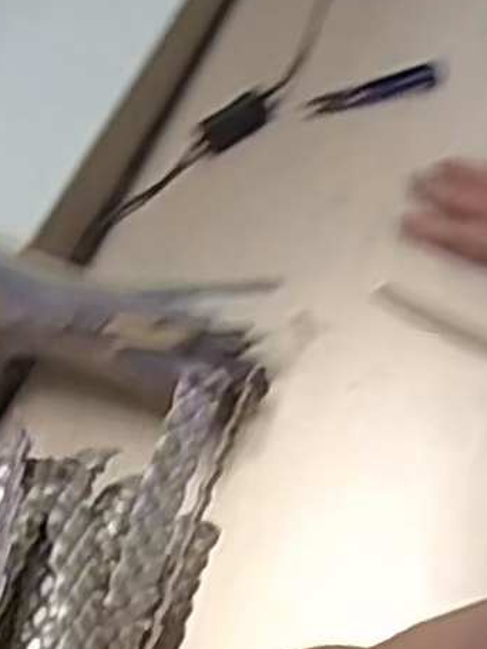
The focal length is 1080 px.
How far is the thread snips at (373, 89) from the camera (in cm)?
77.9
